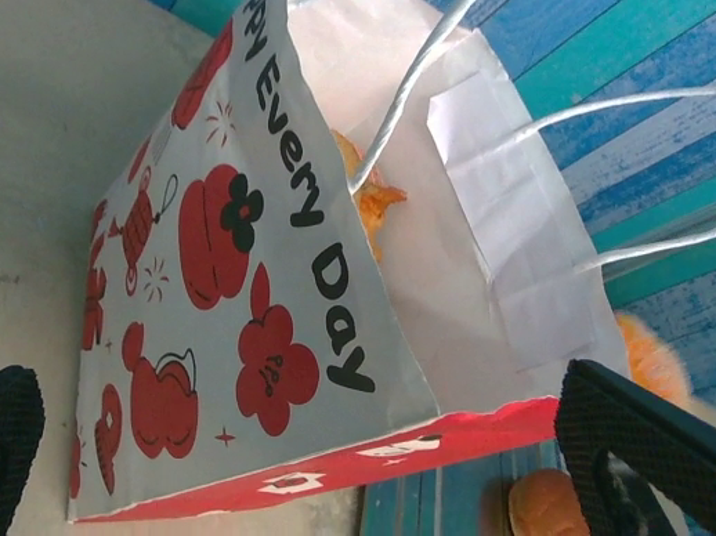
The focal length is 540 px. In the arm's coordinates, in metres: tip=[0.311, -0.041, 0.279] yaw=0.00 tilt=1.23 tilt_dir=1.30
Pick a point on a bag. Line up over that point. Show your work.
Bag: at (263, 370)
Spot straight below the gripper: left of the picture
Gap right in the picture ~ 0.036 m
Gap up in the picture ~ 0.034 m
Picture right, in the arm's axes = (cos(yaw), sin(yaw)) = (cos(0.00), sin(0.00)) = (1.000, 0.000)
Picture up, in the arm's axes = (-sin(yaw), cos(yaw)) = (0.000, 1.000)
Move = gap right * picture right + gap up * picture up = 0.036 * (1.000, 0.000) + 0.034 * (0.000, 1.000) = (0.036, 0.034) m
Target = tip + move = (0.311, -0.041) + (0.036, 0.034) = (0.347, -0.007) m
Length of the move = sqrt(0.036**2 + 0.034**2) = 0.050 m
Lined up before moving (within 0.02 m)? 0.050 >= 0.02, so no
